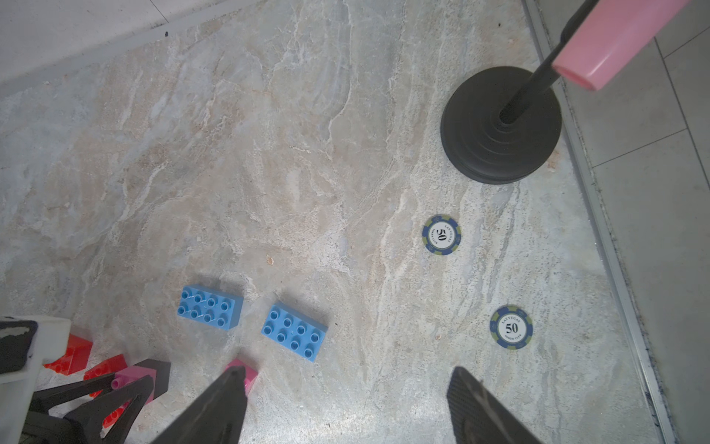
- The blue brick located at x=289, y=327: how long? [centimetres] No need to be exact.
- The longest visible dimension of the blue brick located at x=289, y=327 is 6 cm.
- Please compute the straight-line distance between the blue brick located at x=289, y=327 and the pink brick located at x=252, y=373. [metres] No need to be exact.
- Measured in 3D, the distance from the blue brick located at x=289, y=327 to the pink brick located at x=252, y=373 is 0.07 m.
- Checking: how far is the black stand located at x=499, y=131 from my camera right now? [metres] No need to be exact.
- The camera sees the black stand located at x=499, y=131 at a depth of 0.25 m.
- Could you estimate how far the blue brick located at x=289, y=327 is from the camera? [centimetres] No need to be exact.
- The distance between the lens and the blue brick located at x=289, y=327 is 26 cm.
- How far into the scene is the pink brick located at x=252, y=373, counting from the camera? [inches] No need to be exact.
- The pink brick located at x=252, y=373 has a depth from the camera of 11 in.
